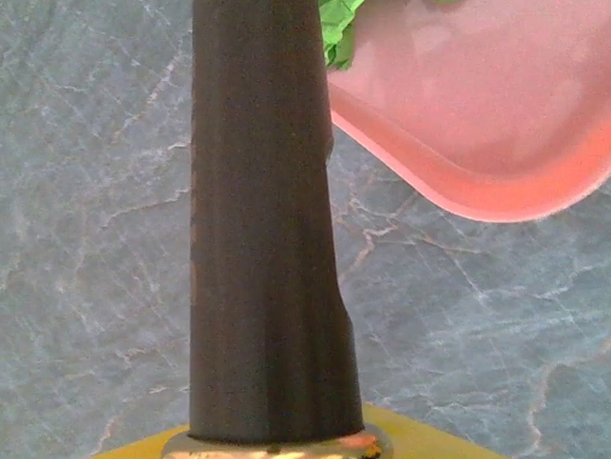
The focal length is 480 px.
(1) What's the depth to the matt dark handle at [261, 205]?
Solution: Maybe 2.6 in.
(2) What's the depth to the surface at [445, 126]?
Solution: Maybe 7.5 in.
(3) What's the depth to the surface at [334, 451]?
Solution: Maybe 2.2 in.
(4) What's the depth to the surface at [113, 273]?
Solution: Maybe 10.4 in.
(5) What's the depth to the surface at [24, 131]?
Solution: Maybe 10.0 in.
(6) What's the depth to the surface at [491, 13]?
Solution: Maybe 6.9 in.
